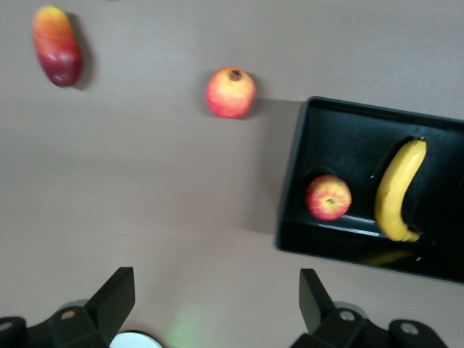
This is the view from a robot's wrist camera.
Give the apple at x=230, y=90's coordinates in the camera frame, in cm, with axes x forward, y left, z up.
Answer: (41.2, 0.5, 12.7)
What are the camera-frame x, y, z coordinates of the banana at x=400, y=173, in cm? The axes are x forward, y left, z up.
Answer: (45.8, -27.3, 0.6)
